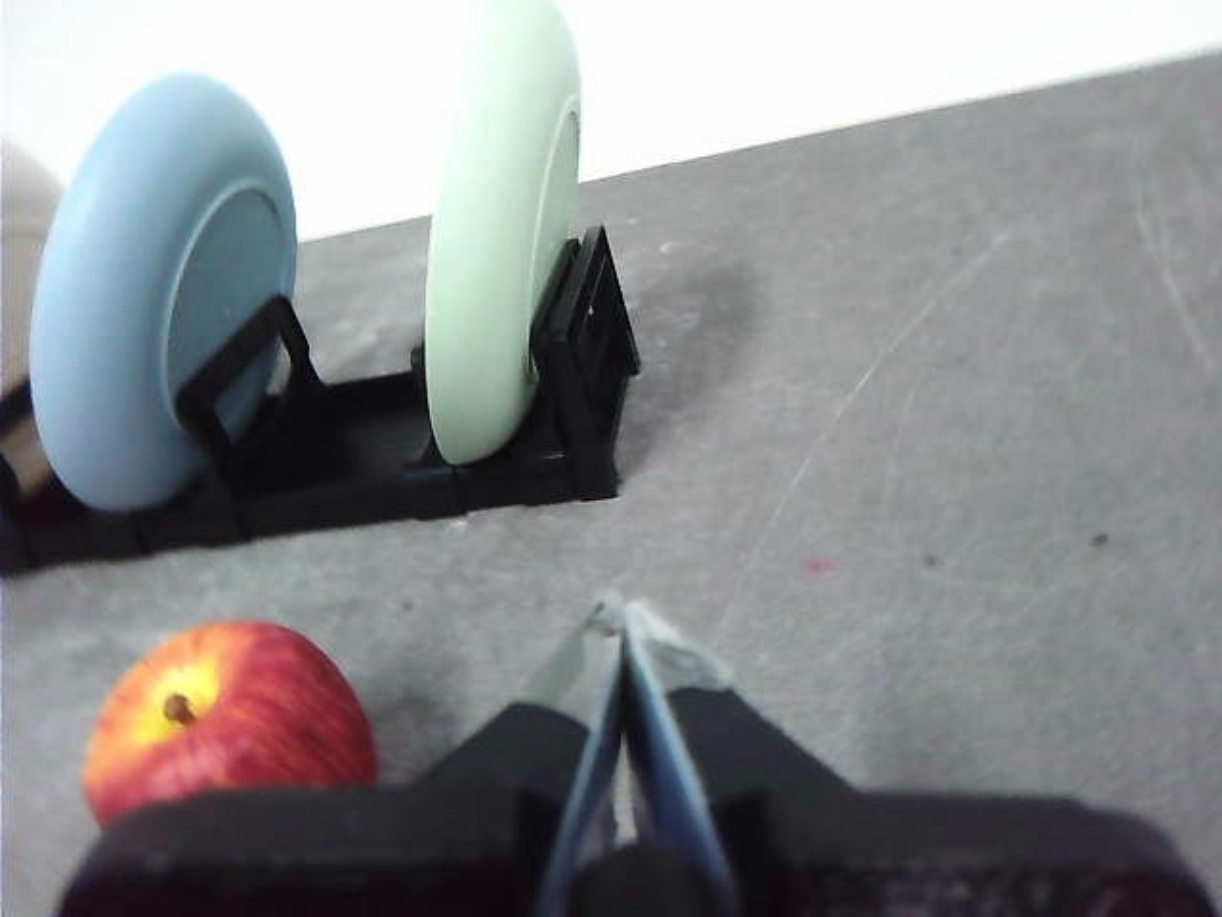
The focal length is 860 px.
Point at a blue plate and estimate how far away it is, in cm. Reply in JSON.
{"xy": [172, 239], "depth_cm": 33.9}
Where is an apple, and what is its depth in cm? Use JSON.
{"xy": [235, 705], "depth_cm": 22.4}
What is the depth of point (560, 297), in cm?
35.6
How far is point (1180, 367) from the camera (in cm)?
34.4
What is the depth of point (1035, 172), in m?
0.536
